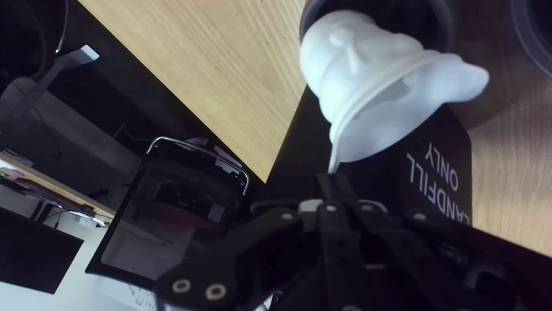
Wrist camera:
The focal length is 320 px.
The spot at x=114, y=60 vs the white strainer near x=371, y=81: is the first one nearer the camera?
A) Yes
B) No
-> B
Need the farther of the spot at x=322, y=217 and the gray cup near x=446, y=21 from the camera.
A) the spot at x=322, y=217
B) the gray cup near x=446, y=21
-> B
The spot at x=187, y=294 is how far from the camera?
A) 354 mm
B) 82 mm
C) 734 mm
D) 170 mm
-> B
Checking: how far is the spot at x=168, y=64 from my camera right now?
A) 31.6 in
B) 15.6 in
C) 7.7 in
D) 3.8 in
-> B
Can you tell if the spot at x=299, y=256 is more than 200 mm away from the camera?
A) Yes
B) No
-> B
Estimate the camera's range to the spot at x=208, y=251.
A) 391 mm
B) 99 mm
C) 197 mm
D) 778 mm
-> B
